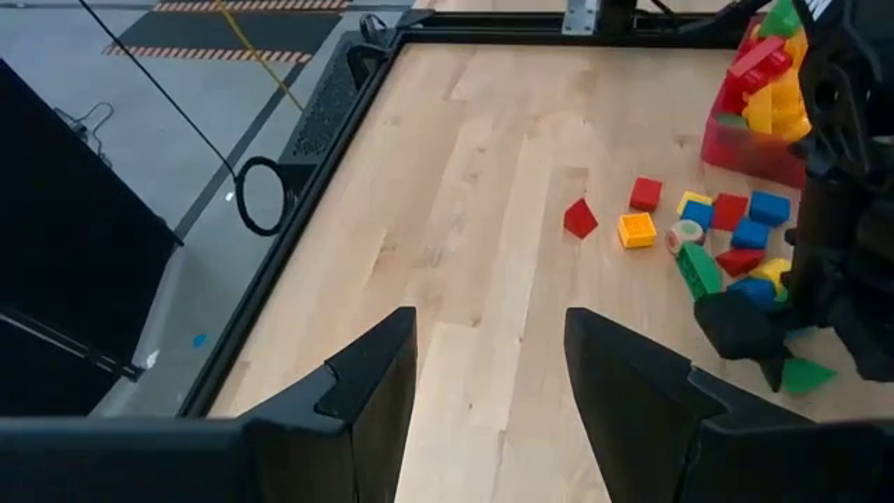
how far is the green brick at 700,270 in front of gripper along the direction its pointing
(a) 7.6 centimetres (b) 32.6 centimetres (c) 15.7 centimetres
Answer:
(b) 32.6 centimetres
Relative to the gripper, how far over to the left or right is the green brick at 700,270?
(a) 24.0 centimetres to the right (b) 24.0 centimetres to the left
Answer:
(a) 24.0 centimetres to the right
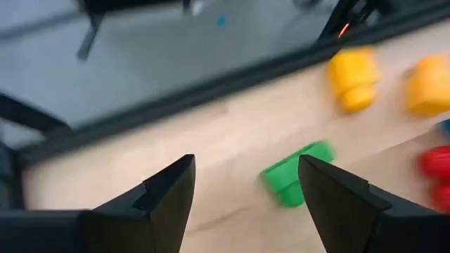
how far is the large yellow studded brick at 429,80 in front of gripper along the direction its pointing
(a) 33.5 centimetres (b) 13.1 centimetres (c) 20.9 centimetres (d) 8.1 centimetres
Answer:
(b) 13.1 centimetres
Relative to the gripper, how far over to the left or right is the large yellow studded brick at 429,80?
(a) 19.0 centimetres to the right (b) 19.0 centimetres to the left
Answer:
(a) 19.0 centimetres to the right
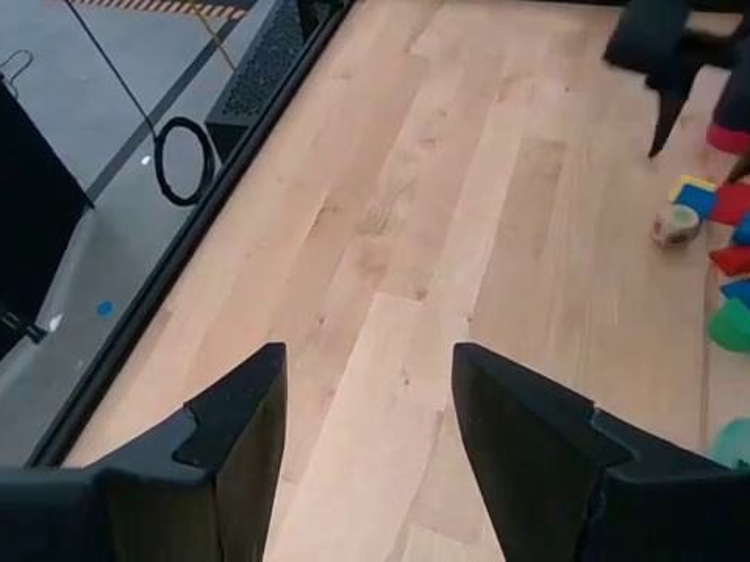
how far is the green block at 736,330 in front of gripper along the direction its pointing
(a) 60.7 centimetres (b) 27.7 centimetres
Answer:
(b) 27.7 centimetres
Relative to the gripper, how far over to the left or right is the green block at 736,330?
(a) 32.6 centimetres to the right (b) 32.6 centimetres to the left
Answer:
(a) 32.6 centimetres to the right
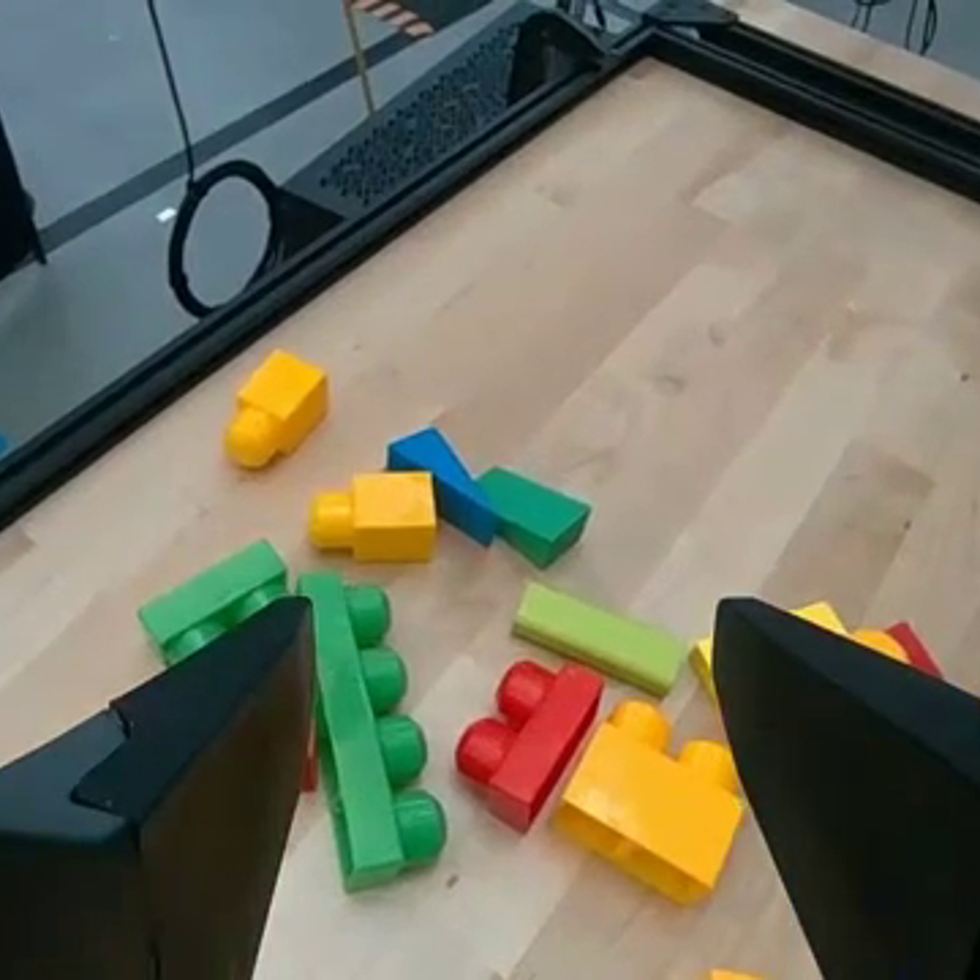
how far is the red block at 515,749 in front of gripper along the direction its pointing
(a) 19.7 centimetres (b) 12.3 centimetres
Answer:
(a) 19.7 centimetres
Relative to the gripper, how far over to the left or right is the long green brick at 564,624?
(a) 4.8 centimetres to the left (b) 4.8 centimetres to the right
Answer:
(b) 4.8 centimetres to the right
